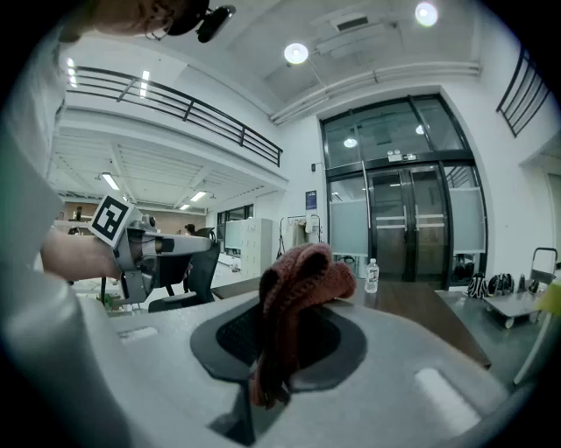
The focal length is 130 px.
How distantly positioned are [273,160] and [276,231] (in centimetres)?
195.4

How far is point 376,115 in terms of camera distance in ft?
7.598

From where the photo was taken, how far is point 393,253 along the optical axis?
209.7cm

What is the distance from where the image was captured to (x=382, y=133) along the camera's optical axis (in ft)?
7.453

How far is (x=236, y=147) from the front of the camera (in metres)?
2.263

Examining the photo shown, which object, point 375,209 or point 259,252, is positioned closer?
point 375,209

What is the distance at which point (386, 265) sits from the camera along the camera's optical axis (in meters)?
2.160

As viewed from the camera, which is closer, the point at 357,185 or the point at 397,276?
the point at 397,276

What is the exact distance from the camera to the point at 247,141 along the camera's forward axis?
272.7 cm

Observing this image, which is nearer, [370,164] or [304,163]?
[370,164]

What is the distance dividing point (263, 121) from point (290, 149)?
116.8cm

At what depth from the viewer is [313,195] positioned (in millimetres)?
2964

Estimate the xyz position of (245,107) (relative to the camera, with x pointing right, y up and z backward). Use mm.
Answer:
(-924, 3079, -2711)

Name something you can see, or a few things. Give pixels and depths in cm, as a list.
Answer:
- small bottle [372,276]: 62.8 cm

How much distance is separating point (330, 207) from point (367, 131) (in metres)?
2.169

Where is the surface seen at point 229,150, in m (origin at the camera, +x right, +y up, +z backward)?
(-0.961, 1.371, -2.163)

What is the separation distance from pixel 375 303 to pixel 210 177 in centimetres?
383.1

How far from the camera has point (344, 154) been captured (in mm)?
2888
